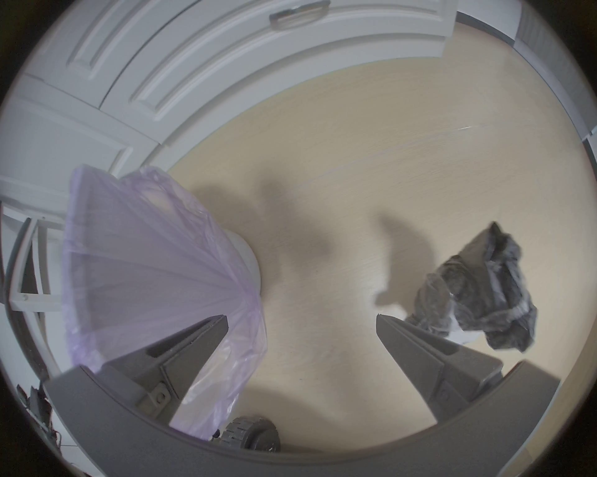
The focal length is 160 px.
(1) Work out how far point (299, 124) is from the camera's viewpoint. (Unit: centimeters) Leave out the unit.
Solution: 27.1
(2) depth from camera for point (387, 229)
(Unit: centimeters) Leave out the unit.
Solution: 21.6
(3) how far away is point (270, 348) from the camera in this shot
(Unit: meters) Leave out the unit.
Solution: 0.249
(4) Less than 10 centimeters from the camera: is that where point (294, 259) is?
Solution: Nope
